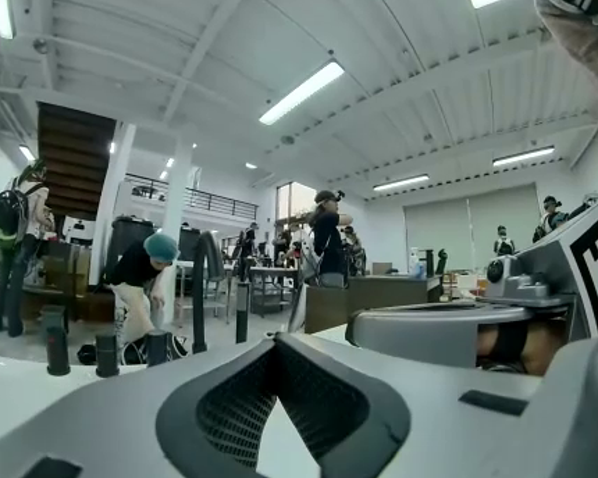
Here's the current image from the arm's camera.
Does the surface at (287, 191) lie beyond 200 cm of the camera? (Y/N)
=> Y
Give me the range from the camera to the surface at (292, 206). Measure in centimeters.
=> It's about 492.1 cm away.
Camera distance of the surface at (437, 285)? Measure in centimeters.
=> 135.3 cm, roughly.
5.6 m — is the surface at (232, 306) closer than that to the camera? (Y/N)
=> Y
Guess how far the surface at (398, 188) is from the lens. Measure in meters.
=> It's about 4.805 m away.
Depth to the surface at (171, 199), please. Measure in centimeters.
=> 240.0 cm.
